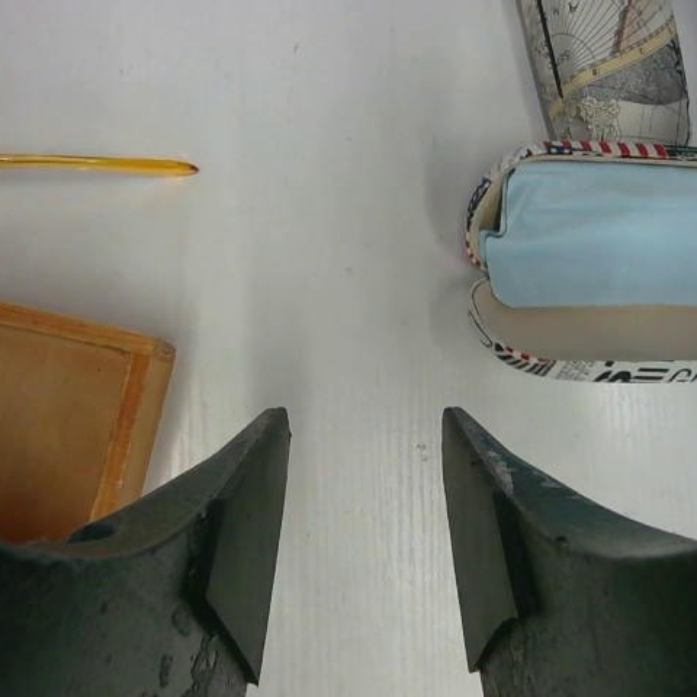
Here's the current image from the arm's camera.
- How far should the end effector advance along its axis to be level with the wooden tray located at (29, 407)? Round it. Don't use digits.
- four centimetres
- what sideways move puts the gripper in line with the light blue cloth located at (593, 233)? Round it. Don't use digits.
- ten centimetres right
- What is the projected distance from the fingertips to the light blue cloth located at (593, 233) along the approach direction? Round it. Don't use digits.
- twelve centimetres
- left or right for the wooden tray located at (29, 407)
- left
